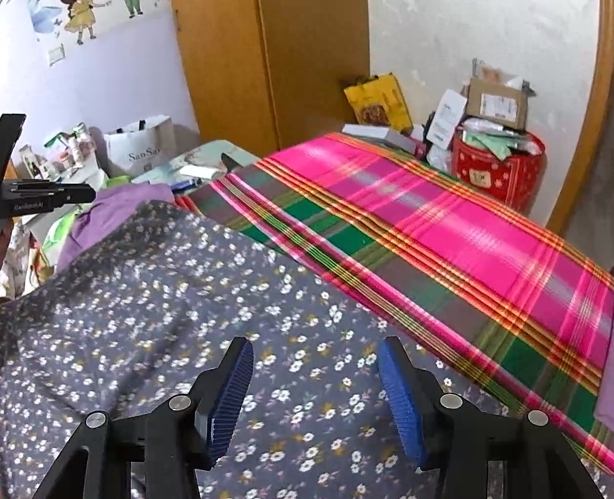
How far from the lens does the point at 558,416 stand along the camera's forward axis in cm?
15.0

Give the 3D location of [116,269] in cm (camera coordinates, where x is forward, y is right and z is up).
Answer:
(31.1, -22.8, -2.1)

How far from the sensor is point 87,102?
3.699 feet

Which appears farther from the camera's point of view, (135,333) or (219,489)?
(135,333)

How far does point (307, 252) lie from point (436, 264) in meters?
0.13

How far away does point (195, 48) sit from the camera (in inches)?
38.46

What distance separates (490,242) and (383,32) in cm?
122.1

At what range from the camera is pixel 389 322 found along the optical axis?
22.9cm

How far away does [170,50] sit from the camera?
1279mm

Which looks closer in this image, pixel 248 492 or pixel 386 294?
pixel 248 492

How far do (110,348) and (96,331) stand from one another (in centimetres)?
3.6

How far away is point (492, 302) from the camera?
0.24 metres

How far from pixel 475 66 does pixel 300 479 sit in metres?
1.20

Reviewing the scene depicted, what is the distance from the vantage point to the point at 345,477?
0.15m

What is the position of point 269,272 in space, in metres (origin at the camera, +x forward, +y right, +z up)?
(0.286, -0.036, -0.022)

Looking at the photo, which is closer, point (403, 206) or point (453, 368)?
point (453, 368)

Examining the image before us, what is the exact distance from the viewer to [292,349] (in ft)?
0.75

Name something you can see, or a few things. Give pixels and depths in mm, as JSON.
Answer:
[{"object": "pink plaid blanket", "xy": [418, 232], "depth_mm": 317}]
